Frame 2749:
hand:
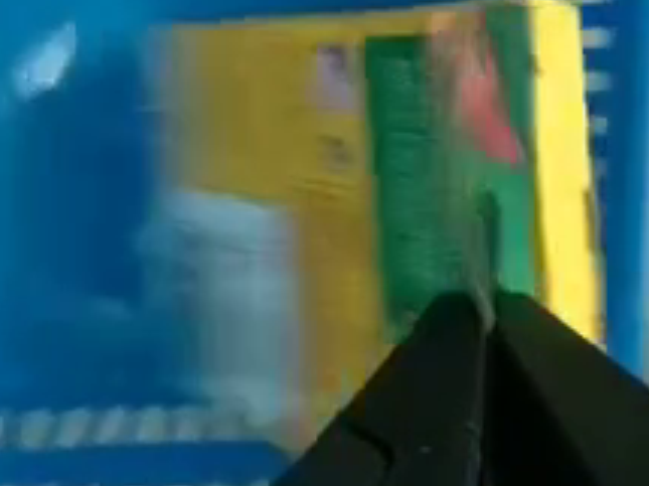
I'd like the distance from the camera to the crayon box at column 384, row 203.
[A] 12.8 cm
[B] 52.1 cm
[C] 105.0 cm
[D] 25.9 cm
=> A
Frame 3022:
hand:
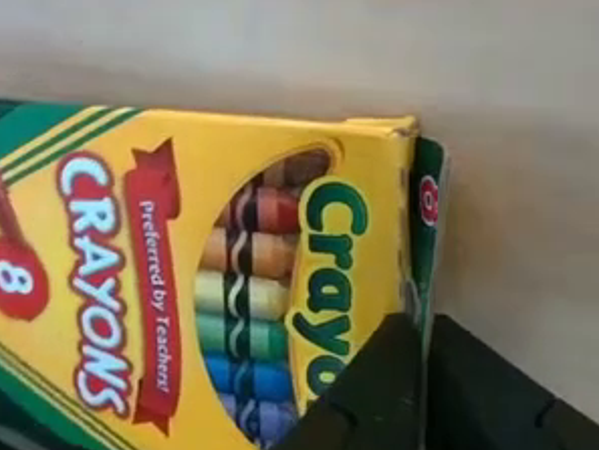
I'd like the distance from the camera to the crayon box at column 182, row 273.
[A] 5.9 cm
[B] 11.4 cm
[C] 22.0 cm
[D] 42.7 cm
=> B
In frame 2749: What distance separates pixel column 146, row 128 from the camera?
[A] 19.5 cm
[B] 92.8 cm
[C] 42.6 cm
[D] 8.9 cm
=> A
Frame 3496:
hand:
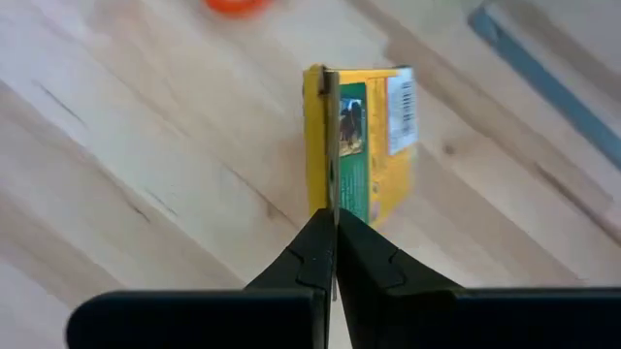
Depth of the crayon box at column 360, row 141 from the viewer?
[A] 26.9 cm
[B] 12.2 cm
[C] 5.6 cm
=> B
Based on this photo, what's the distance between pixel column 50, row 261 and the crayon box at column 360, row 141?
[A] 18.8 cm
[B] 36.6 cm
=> A
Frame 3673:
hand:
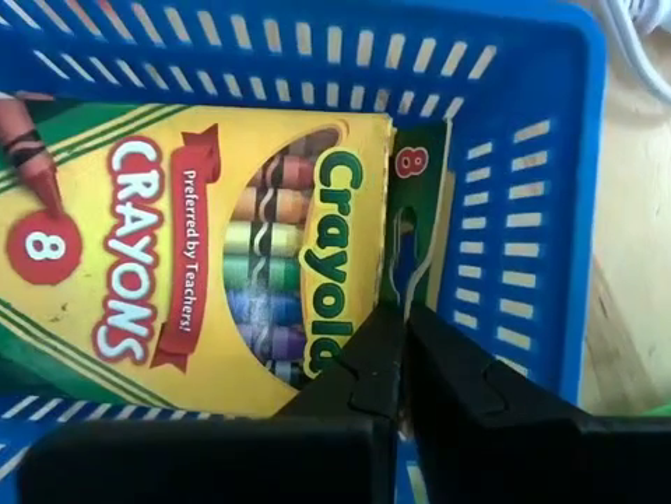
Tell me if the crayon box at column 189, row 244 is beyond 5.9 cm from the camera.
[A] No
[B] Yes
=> B
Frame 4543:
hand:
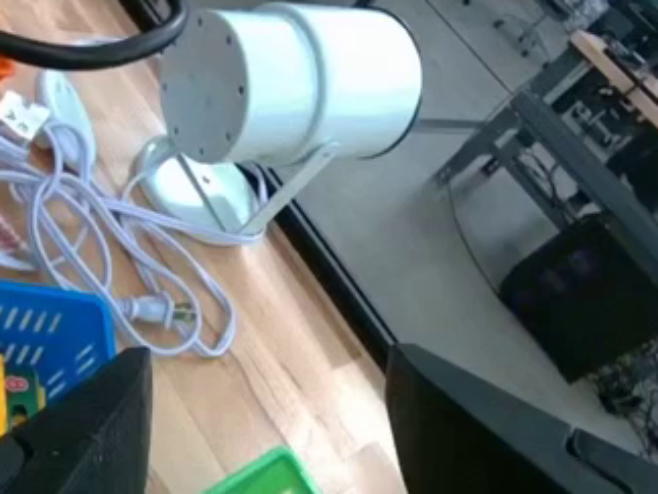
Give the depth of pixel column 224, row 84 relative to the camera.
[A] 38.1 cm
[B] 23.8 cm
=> A
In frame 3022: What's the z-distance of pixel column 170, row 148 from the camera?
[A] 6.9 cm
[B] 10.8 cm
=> B
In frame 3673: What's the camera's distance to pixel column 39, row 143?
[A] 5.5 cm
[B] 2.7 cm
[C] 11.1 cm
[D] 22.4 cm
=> C
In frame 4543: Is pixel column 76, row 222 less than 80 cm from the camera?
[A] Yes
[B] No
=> A
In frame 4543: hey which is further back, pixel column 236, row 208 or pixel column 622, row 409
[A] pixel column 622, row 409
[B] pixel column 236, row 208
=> A
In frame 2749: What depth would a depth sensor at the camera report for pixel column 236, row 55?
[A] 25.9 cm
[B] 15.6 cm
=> B
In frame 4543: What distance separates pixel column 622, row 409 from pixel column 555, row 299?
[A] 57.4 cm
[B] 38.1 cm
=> A
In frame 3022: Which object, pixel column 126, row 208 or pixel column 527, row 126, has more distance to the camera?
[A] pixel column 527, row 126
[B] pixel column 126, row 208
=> B
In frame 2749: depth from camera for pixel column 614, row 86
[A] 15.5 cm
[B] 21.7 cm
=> A
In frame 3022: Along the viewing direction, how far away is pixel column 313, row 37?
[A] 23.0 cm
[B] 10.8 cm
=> B
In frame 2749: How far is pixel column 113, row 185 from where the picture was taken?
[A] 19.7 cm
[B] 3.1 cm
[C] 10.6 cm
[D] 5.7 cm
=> A
